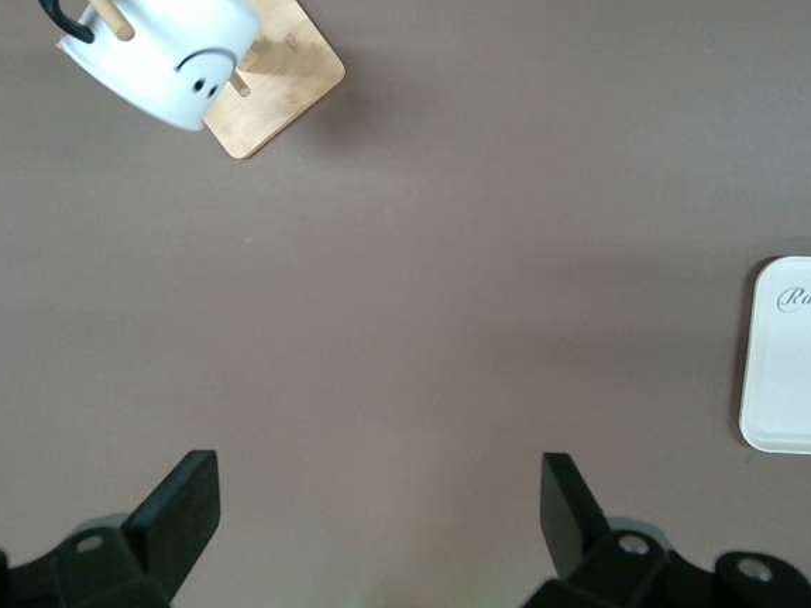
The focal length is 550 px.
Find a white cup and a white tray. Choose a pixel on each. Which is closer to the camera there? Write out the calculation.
White cup: at (195, 28), depth ~ 32.4 cm
White tray: at (803, 367), depth ~ 59.4 cm
Compare the depths: 32.4 < 59.4
Closer to the camera: white cup
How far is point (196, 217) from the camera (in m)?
0.633
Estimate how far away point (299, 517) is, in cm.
67.8
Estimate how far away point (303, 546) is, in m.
0.683
